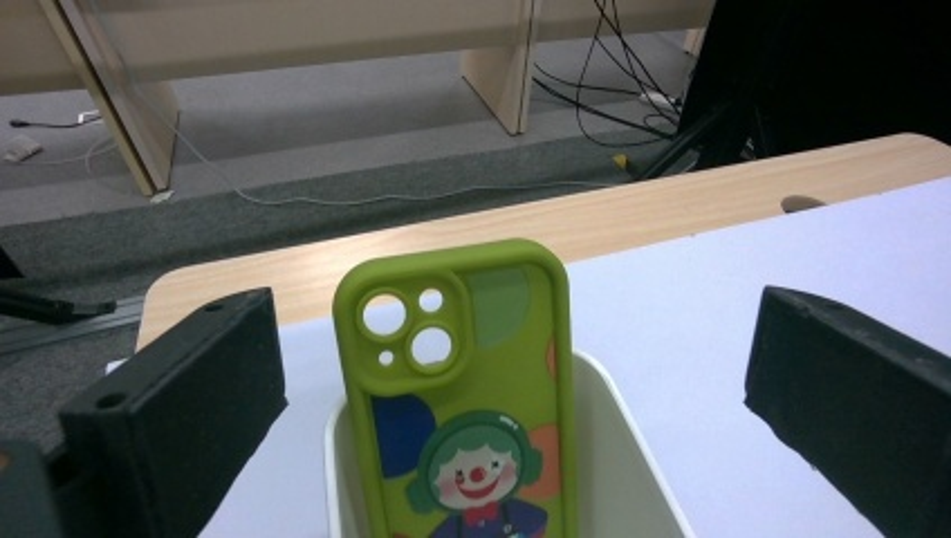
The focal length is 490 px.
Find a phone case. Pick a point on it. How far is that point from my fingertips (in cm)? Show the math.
Where the fingertips would meet: at (515, 301), depth ≈ 11.4 cm
Phone case: at (449, 317), depth ≈ 15.3 cm
Ahead = object depth − fingertip depth = 15.3 − 11.4 = 3.9 cm
Right of the fingertips ≈ -1.7 cm
Down from the fingertips ≈ 0.7 cm
Distance = √(ahead² + right² + down²) = √(3.9² + (-1.7)² + 0.7²) = 4.3 cm
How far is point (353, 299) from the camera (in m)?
0.145
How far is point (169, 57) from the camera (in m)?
1.273
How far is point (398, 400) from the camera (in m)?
0.157
